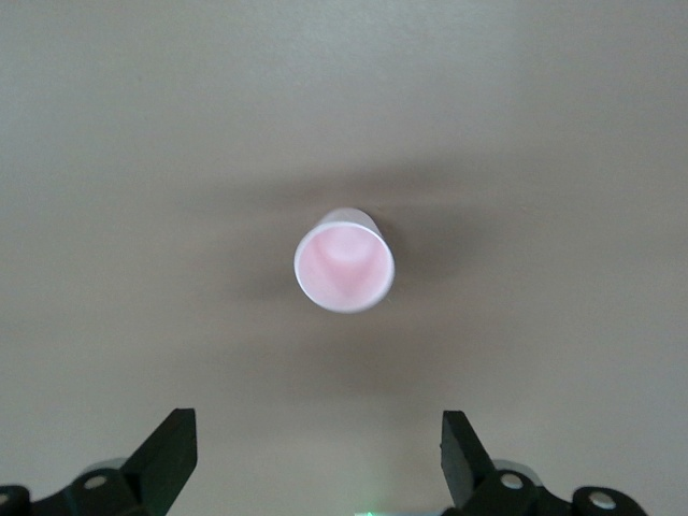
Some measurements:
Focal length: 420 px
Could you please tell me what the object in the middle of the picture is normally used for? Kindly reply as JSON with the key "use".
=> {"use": "holding drinks"}
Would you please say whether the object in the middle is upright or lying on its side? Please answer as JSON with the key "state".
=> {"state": "upright"}
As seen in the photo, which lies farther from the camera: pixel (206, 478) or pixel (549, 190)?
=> Looks like pixel (206, 478).
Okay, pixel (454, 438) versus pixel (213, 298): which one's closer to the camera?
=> Going with pixel (454, 438).
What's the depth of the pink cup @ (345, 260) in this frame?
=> 40.2 cm from the camera.
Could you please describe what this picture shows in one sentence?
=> A cup with a pale pink inside and a white rim stands on a plain greyish surface, with two black gripper fingers at the bottom of the view.
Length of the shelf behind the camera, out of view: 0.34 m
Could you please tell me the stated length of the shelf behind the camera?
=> 0.34 m
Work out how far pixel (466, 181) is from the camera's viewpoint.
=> 37.9 cm.
